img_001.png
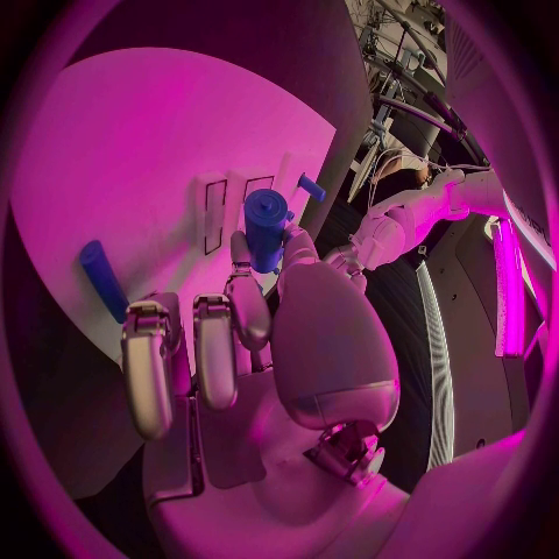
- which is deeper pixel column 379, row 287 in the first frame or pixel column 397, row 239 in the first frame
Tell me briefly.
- I'd go with pixel column 379, row 287 in the first frame.
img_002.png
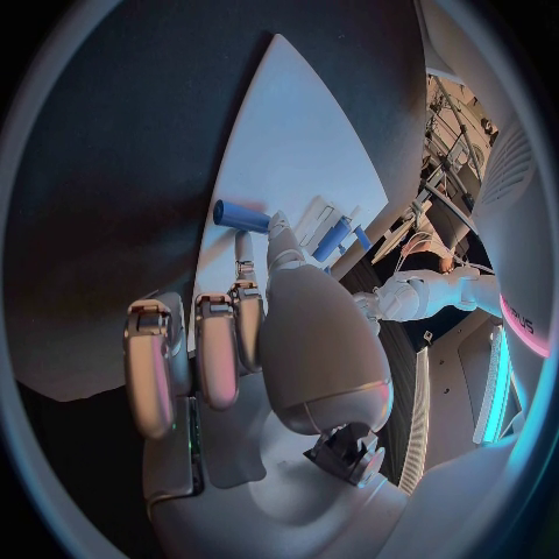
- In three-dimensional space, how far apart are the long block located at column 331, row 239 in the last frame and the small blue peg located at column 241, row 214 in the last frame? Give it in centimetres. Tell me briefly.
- Close to 13.2 cm.
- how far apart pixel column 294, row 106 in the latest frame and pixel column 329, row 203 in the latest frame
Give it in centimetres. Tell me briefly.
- It comes to 10.0 cm.
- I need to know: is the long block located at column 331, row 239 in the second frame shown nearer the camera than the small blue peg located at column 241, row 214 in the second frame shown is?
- no
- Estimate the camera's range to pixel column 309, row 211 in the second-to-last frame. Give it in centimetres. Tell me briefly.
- 40.4 cm from the camera.
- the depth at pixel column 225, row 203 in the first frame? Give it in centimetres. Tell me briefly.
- It's about 11.8 cm away.
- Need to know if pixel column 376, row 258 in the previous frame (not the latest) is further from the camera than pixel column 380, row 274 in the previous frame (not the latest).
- no
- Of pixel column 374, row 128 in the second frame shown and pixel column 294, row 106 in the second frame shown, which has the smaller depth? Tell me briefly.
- Pixel column 294, row 106 in the second frame shown is closest.
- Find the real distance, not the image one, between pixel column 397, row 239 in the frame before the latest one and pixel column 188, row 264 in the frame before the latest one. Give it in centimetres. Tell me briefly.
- Straight line: 37.7 cm.
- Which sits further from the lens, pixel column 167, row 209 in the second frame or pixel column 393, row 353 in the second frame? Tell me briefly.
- Farther: pixel column 393, row 353 in the second frame
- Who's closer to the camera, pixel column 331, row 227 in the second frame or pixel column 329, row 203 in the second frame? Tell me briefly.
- Pixel column 329, row 203 in the second frame is closest.
